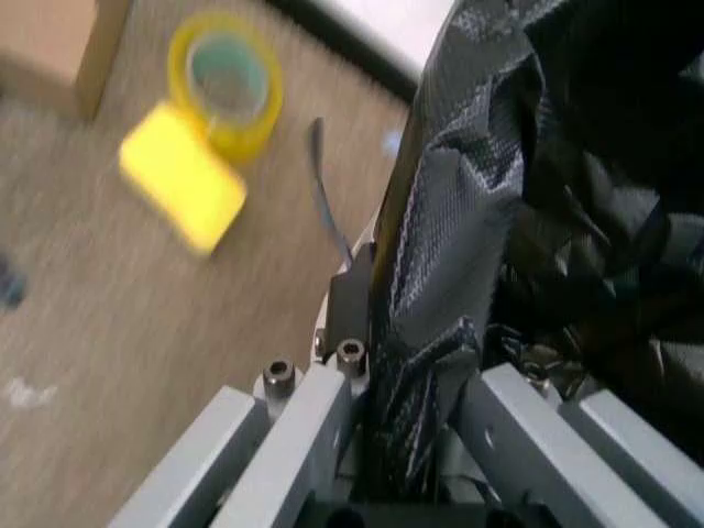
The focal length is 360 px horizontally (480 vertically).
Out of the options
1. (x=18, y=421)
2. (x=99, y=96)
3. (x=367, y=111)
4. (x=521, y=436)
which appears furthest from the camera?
(x=367, y=111)

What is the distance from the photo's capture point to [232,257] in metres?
0.388

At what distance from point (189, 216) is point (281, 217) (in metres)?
0.106

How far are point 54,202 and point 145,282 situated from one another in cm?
9.1

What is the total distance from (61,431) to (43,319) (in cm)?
7.2

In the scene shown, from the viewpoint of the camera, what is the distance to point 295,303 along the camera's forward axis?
0.407 metres

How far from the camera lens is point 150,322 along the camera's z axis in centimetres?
33.6

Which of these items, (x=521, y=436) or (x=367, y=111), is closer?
(x=521, y=436)

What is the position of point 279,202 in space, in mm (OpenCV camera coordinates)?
(-84, -57, 429)

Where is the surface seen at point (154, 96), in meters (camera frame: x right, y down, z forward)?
(-0.210, -0.138, 0.380)

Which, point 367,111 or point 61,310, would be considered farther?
point 367,111

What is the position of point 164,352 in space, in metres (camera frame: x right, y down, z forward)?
(-0.176, 0.061, 0.337)

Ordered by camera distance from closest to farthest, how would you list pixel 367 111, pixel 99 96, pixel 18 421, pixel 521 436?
pixel 521 436
pixel 18 421
pixel 99 96
pixel 367 111

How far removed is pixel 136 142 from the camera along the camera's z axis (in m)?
0.339

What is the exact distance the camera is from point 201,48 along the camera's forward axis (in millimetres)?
385

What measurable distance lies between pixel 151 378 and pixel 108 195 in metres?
0.139

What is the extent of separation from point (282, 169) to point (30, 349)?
272 mm

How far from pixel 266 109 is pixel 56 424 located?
29.6 centimetres

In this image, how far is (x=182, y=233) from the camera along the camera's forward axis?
361mm

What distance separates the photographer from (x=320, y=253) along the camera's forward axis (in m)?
0.438

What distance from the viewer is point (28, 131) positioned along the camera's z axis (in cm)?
31.6

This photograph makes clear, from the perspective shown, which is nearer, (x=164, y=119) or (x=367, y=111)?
(x=164, y=119)

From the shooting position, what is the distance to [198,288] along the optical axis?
363 mm
